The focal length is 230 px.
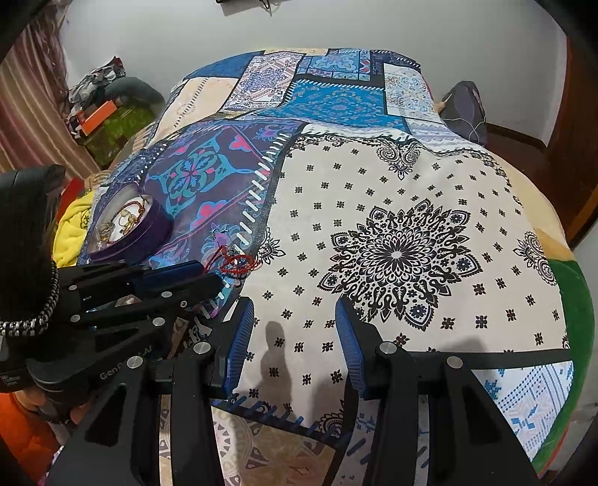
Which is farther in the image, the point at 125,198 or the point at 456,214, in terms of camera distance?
the point at 125,198

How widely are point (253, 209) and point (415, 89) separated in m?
0.53

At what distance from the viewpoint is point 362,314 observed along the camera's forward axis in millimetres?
119

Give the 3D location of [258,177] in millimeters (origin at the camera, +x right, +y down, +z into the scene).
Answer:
(-30, -64, 204)

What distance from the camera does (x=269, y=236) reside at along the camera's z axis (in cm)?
18.8

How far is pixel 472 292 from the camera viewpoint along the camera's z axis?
0.08 metres

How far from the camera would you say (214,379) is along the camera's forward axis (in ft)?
0.21

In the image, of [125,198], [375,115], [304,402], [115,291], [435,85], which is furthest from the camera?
[435,85]

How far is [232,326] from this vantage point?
0.09m

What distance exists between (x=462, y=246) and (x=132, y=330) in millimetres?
179

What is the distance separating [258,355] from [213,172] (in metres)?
0.18

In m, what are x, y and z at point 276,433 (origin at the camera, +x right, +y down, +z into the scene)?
(-0.009, 0.109, 0.103)

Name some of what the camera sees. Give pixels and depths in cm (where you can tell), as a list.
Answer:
- bracelet [236, 264]
- tin [150, 232]: 18.3 cm
- bedspread [374, 180]: 18.4 cm
- dark bag [465, 108]: 82.2 cm
- yellow cloth [73, 228]

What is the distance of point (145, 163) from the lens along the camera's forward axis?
0.28 meters

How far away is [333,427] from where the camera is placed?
0.09 m

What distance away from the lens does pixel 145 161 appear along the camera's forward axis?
283 mm

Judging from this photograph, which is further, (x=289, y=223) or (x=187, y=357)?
(x=289, y=223)

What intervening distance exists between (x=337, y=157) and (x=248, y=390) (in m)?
0.20
